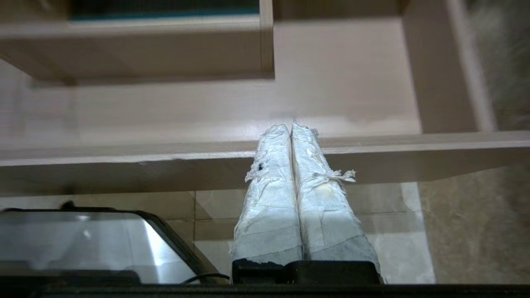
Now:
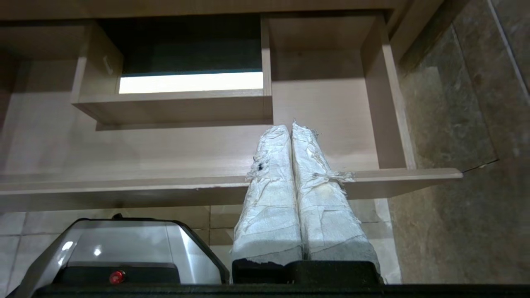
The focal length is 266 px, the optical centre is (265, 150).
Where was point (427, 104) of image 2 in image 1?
[494, 48]
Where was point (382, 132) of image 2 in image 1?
[431, 87]
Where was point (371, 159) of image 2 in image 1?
[410, 126]
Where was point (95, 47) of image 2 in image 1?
out of view
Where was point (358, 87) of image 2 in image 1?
[391, 30]
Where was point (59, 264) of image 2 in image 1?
out of view
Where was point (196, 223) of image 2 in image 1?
[176, 213]
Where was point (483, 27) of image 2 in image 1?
out of view
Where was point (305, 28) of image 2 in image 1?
out of view
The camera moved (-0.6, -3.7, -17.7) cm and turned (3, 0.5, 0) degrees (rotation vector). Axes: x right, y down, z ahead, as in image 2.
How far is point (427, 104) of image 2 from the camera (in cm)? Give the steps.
Match in image 1: (494, 48)
Lens distortion: small
Corrected for the turn = (494, 48) rotated by (-3, -0.5, 0) degrees = (486, 64)
Shift in x = 486 - 427 = 59 px
Pixels from centre = 486 - 265 = 221 px
Depth = (focal length * move right - pixels from centre * move ahead) / shift = (266 * (-0.6) - 221 * (-17.7)) / 59 = (-159.6 - (-3911.7)) / 59 = 3752.1 / 59 = 63.6 cm
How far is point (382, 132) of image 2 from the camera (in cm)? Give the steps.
Match in image 1: (431, 87)
Lens distortion: small
Corrected for the turn = (431, 87) rotated by (-3, -0.5, 0) degrees = (426, 102)
Shift in x = 426 - 382 = 44 px
Pixels from centre = 426 - 265 = 161 px
Depth = (focal length * move right - pixels from centre * move ahead) / shift = (266 * (-0.6) - 161 * (-17.7)) / 44 = (-159.6 - (-2849.7)) / 44 = 2690.1 / 44 = 61.1 cm
